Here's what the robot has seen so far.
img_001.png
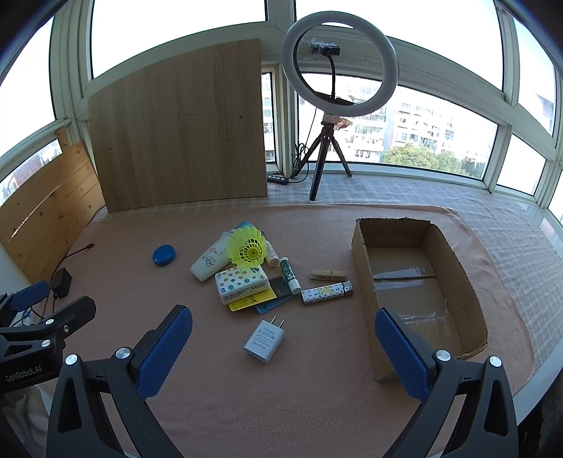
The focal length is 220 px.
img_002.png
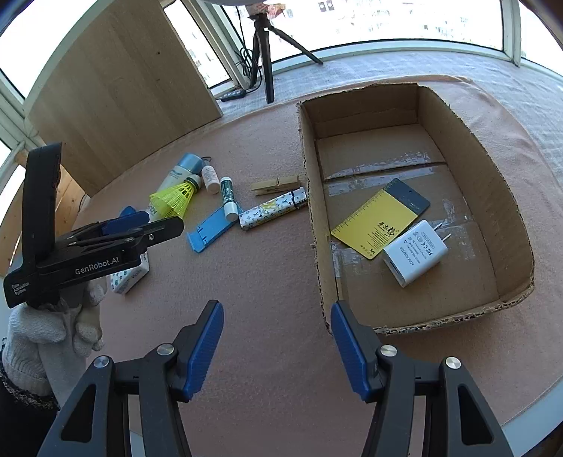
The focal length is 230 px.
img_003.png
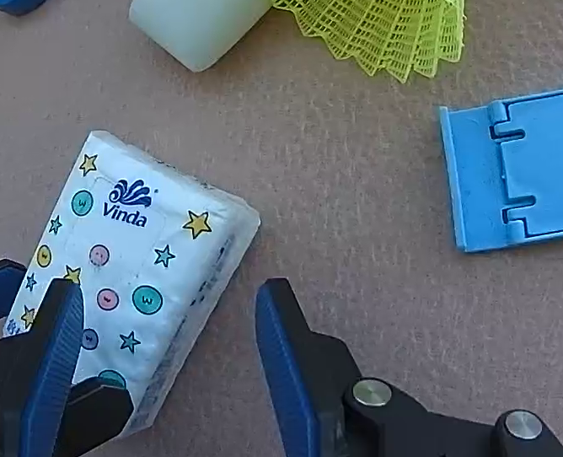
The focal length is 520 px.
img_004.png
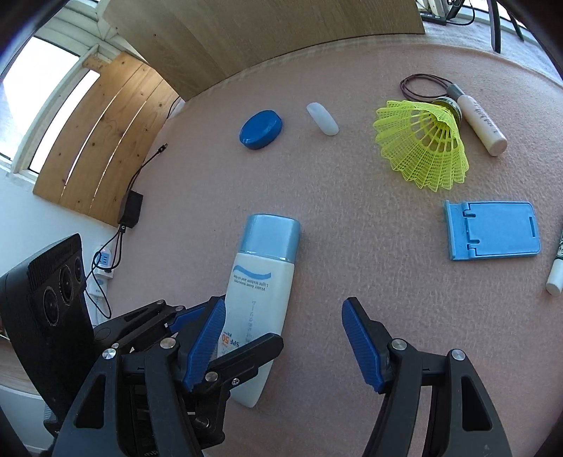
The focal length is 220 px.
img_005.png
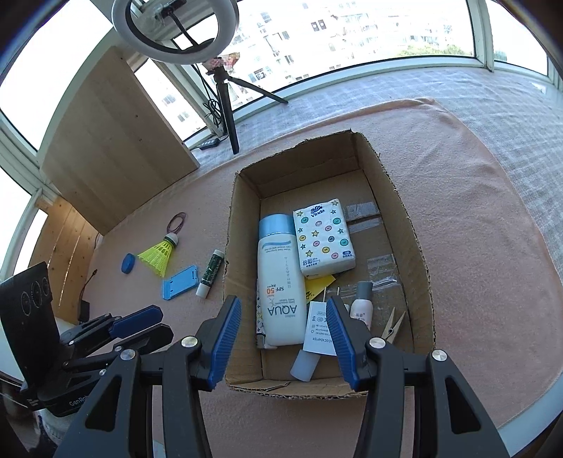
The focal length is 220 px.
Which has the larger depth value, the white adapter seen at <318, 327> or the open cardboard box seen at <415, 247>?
The white adapter.
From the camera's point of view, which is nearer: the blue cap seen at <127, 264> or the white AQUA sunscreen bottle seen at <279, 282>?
The white AQUA sunscreen bottle.
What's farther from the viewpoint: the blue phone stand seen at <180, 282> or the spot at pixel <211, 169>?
The spot at pixel <211, 169>.
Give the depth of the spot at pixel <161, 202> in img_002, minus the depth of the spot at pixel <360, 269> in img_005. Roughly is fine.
62 mm.
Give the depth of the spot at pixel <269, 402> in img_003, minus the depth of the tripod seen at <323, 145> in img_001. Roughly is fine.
-327 mm.
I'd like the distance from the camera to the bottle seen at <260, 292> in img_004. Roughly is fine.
136 mm.
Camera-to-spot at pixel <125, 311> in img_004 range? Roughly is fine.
290 mm.
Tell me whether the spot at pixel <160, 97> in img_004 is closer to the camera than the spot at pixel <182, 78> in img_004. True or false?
False.
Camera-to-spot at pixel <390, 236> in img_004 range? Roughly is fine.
124 mm.
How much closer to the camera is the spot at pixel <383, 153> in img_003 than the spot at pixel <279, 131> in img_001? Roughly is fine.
377 mm.
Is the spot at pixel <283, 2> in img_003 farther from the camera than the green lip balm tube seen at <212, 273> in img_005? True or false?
False.
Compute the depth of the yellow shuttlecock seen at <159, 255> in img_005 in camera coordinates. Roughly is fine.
315 mm.
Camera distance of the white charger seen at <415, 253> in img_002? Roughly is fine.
152 mm.
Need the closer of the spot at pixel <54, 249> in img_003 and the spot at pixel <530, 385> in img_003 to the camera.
The spot at pixel <530, 385> in img_003.
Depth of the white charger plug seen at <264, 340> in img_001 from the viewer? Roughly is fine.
243 mm.
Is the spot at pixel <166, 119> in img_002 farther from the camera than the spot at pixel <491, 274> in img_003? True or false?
True.
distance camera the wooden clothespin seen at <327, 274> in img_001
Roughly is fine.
323 mm.
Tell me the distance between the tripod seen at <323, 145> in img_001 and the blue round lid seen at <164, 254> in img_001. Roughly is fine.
413 mm.
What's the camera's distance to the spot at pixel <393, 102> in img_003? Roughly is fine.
133 mm.
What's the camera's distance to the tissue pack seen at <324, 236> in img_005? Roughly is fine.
206 mm.
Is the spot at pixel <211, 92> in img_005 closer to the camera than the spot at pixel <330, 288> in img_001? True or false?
False.
